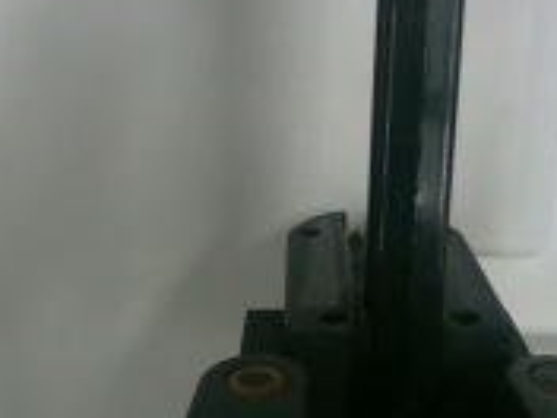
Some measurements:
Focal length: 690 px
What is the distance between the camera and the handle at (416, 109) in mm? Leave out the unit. 75
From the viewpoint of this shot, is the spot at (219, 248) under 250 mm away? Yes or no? yes
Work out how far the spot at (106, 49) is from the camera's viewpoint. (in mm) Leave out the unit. 149
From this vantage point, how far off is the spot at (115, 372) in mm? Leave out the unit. 166
